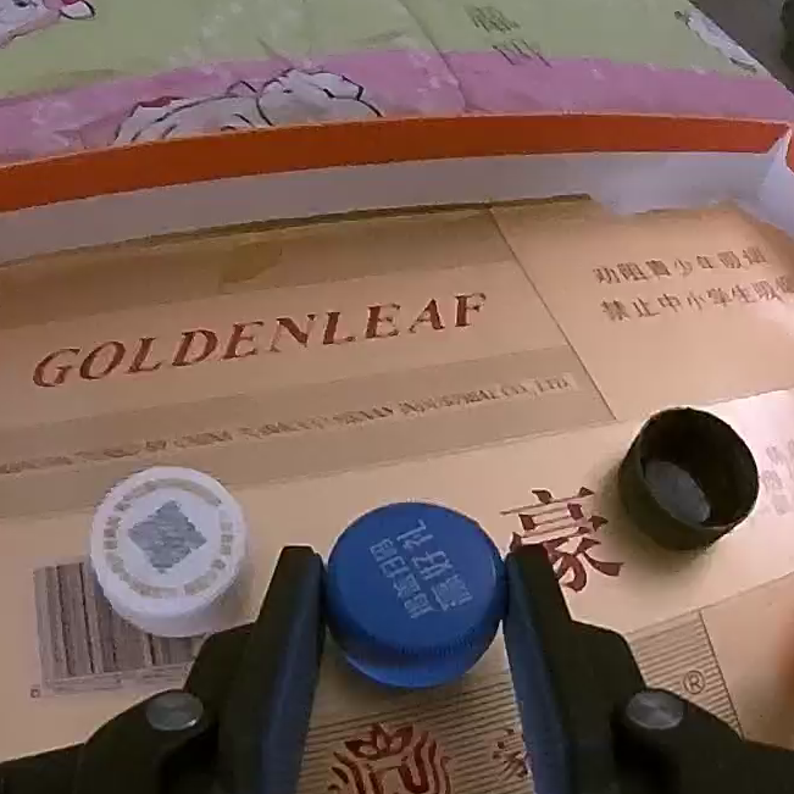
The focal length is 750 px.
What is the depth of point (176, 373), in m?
0.17
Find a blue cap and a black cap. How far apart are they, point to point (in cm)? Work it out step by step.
Blue cap: pixel (415, 587), depth ≈ 11.4 cm
Black cap: pixel (686, 482), depth ≈ 16.0 cm
Difference in the image plane ≈ 6.1 cm
Depth difference = 16.0 − 11.4 = 4.6 cm
Straight-line distance = √(difference in the image plane² + depth difference²) = √(6.1² + 4.6²) = 7.6 cm
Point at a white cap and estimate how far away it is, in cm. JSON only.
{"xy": [171, 537], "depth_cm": 12.5}
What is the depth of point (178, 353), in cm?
17.3
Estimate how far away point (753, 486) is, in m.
0.15
